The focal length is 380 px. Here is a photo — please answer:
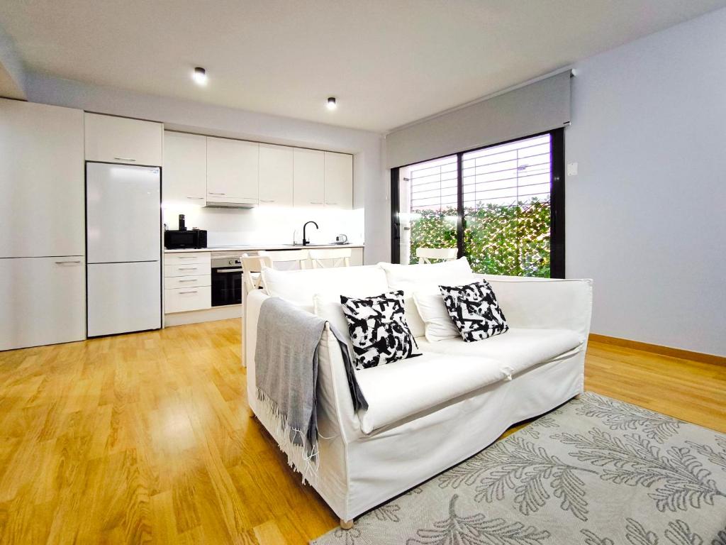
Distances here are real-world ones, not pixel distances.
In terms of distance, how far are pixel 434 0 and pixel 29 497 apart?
11.3 ft

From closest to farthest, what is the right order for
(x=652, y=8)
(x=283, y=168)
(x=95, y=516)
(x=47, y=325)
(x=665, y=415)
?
(x=95, y=516)
(x=665, y=415)
(x=652, y=8)
(x=47, y=325)
(x=283, y=168)

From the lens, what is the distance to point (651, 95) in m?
3.21

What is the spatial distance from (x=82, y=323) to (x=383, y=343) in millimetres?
3622

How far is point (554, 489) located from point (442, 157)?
4173 millimetres

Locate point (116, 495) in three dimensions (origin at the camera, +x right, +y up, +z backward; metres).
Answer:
(-0.98, -0.89, -1.51)

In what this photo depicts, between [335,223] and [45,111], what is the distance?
12.2ft

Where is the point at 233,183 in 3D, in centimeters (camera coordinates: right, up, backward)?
(-169, 116, -496)

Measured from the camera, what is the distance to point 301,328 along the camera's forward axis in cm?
142

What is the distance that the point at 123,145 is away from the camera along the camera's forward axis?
4.01 m

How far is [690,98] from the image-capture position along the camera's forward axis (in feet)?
9.86

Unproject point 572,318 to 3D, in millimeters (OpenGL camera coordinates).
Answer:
(1296, -283, -2355)

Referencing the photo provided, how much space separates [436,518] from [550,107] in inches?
151

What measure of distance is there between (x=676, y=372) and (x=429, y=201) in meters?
3.35

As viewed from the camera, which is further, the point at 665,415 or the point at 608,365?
the point at 608,365

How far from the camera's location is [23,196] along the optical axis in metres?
3.57

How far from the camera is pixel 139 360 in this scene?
3.23m

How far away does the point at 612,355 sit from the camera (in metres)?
3.22

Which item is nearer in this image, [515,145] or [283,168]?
[515,145]

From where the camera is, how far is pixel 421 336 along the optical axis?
2277 millimetres

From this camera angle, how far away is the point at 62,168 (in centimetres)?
371

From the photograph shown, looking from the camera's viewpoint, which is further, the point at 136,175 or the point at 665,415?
the point at 136,175

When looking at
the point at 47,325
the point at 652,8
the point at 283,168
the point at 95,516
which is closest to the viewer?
the point at 95,516
